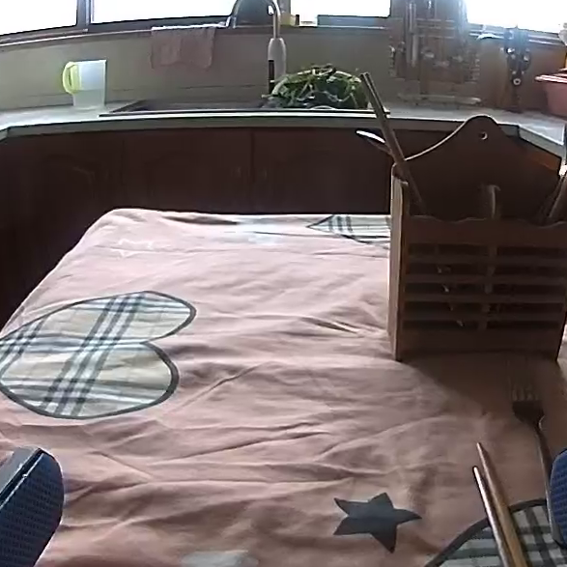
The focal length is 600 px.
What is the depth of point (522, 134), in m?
1.463
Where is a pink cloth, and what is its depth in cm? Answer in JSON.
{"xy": [197, 556], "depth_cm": 26.8}
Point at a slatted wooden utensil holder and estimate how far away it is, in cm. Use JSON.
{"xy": [482, 282], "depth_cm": 43.7}
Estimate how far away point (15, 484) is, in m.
0.089
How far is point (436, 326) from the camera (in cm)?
45.5
